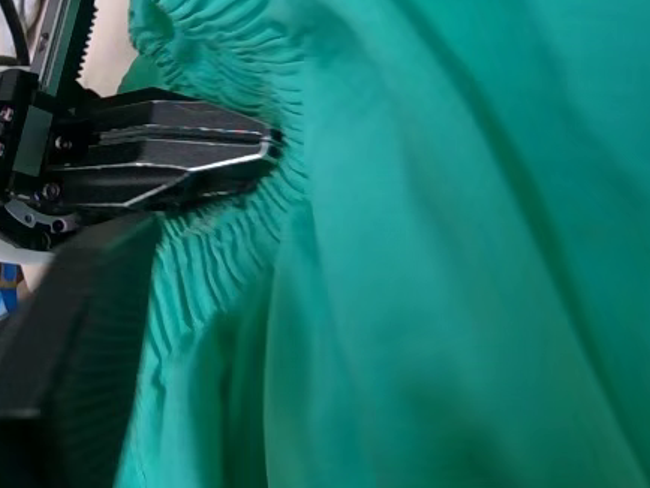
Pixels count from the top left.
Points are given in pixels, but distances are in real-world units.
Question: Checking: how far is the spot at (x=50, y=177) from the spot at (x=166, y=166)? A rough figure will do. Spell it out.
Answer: Five centimetres.

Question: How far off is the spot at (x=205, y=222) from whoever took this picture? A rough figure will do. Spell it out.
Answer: Thirteen centimetres.

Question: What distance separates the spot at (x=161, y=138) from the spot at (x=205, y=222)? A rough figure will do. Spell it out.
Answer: Two centimetres.

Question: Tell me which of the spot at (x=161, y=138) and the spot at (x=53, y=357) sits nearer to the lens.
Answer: The spot at (x=53, y=357).

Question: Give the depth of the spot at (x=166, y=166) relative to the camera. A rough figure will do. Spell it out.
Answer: Thirteen centimetres.

